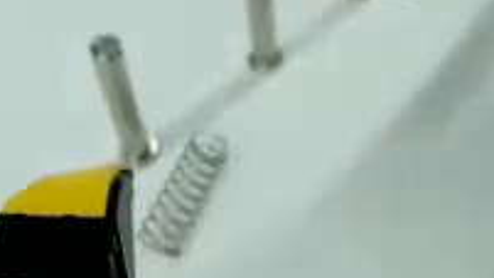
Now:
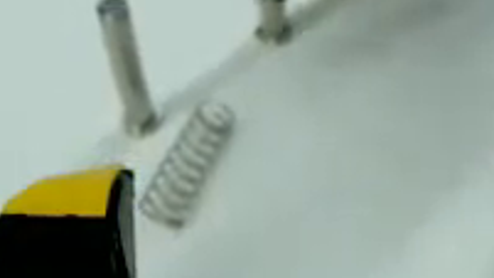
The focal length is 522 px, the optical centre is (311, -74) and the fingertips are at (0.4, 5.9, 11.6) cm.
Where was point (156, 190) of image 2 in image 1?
[153, 221]
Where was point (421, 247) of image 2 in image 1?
[419, 265]
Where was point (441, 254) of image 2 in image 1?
[439, 271]
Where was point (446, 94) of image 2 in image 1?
[439, 114]
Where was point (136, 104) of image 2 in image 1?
[132, 137]
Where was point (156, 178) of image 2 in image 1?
[153, 209]
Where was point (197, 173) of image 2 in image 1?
[193, 204]
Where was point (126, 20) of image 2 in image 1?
[119, 59]
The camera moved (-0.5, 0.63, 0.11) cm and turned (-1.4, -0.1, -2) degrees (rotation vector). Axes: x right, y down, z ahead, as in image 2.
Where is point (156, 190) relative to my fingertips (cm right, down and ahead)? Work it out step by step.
In image 1: (153, 221)
Lens distortion: too large to triangulate
Depth ≈ 15.4 cm
Right of the camera ≈ -5.2 cm
Down from the camera ≈ 8.9 cm
From the fingertips = (right, down, depth) − fingertips = (-5.2, 8.9, 15.4) − (0.4, 5.9, 11.6) = (-5.6, 3.0, 3.8) cm
Would the fingertips close on that exact spot? no
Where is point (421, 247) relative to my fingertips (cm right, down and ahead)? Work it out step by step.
In image 1: (419, 265)
Lens distortion: too large to triangulate
Depth ≈ 14.3 cm
Right of the camera ≈ 3.5 cm
Down from the camera ≈ 10.3 cm
From the fingertips = (right, down, depth) − fingertips = (3.5, 10.3, 14.3) − (0.4, 5.9, 11.6) = (3.1, 4.4, 2.7) cm
Would the fingertips close on that exact spot? no
